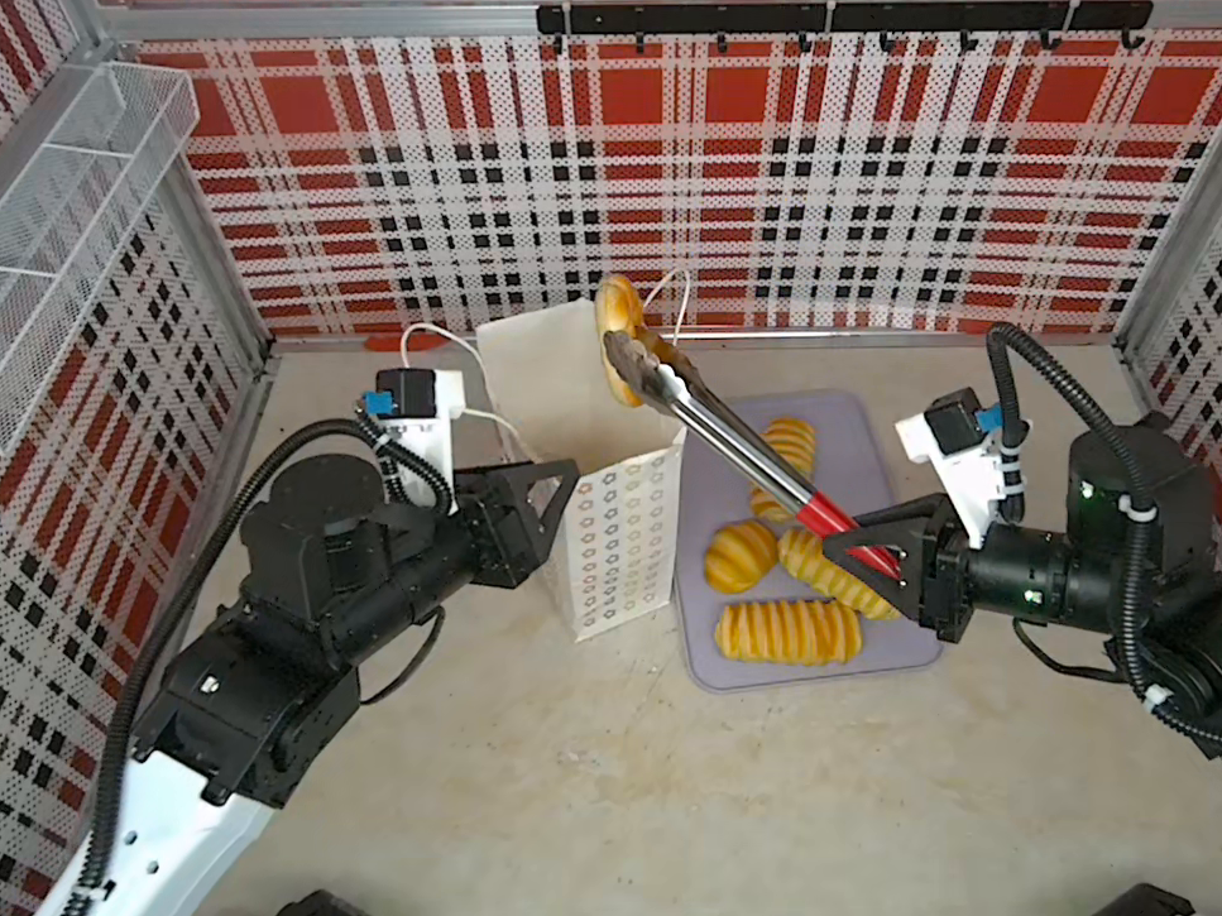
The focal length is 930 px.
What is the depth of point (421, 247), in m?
1.170
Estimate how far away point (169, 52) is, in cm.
95.3
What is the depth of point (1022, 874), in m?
0.817
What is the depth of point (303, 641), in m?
0.486
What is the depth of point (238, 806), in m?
0.441
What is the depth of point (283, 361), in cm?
122.0
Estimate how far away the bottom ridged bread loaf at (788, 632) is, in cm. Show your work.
Endpoints: (714, 632), (863, 632)
True size ≈ 14.9 cm
Apparent size = 863 - 714 = 149 px
Distance = focal length × true size / apparent size = 930 × 14.9 / 149 = 93.0 cm
